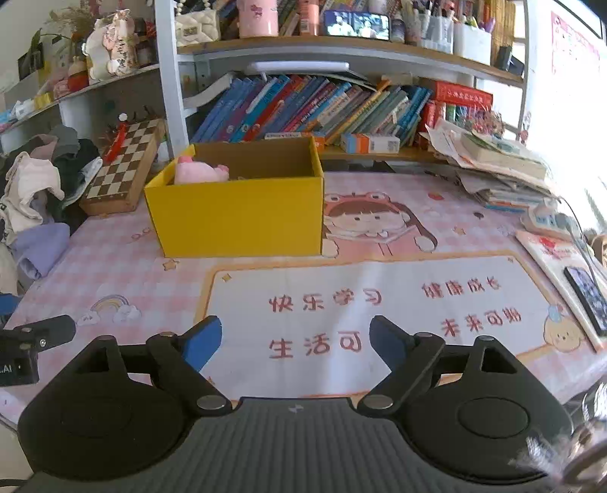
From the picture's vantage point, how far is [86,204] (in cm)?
50.8

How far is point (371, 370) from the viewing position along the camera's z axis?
0.844ft

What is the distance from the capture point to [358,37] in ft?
1.619

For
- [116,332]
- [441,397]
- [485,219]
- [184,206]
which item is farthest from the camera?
[485,219]

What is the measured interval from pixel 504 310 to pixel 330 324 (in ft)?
0.803

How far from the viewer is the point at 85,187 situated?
521 millimetres

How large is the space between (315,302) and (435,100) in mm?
687

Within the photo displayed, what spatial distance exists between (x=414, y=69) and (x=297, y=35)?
41.0 cm

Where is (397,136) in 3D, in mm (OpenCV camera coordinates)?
(284, -320, 698)

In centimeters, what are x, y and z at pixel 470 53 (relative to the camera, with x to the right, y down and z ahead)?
(43.5, -49.4, 46.5)

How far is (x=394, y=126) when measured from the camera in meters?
0.680

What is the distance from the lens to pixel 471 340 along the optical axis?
0.894 ft

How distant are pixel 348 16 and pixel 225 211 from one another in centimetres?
53.7

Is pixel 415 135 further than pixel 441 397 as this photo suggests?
Yes

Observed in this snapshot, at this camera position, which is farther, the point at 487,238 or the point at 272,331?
the point at 487,238

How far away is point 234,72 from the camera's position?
60.8 centimetres

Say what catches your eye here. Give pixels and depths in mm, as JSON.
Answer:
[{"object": "pink plush toy", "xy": [201, 171], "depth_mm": 382}, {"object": "yellow cardboard box", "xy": [243, 216], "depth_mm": 361}]

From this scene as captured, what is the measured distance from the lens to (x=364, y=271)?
1.233 ft
